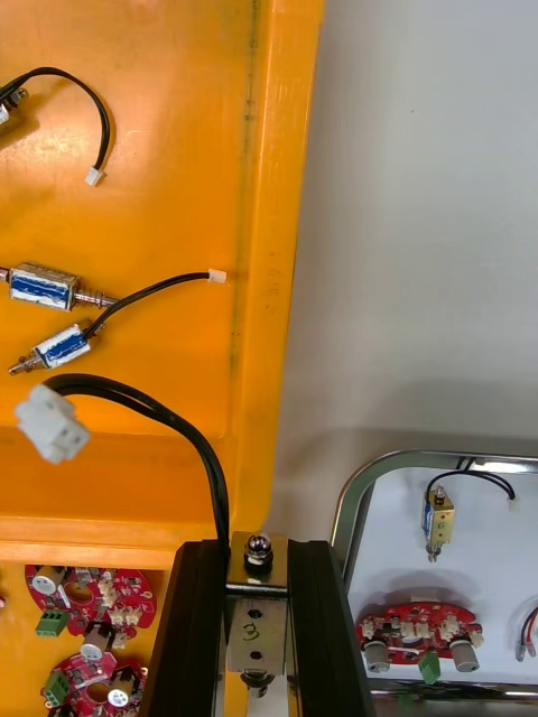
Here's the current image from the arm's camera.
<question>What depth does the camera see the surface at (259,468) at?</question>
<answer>19.2 cm</answer>
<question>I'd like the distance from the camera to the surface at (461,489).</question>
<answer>28.1 cm</answer>
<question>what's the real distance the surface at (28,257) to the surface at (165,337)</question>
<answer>7.9 cm</answer>
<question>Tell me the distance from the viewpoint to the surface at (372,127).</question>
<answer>20.6 cm</answer>
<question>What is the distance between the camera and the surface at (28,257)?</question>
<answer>22.0 cm</answer>
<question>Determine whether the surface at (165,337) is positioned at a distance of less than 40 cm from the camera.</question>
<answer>yes</answer>
